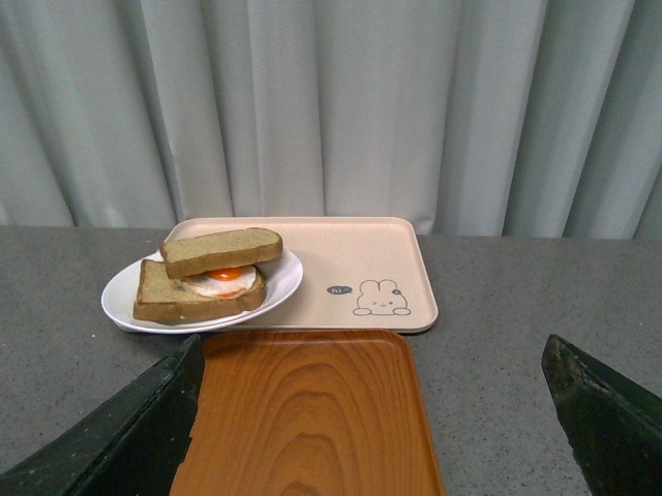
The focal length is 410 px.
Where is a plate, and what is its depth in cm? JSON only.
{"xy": [283, 273], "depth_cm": 52.8}
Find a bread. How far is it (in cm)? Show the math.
Pixel: (240, 247)
Edge pixels: (165, 261), (280, 238)
Apparent span = sqrt((280 - 165)**2 + (261 - 238)**2) = 117 px
Actual span ~ 13.0 cm
Depth = focal length * actual span / apparent span = 410 * 13.0 / 117 = 45.6 cm
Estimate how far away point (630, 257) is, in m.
0.59
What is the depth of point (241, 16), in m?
0.52
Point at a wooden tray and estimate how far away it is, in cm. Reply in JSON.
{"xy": [308, 412], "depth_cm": 36.9}
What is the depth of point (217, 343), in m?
0.44
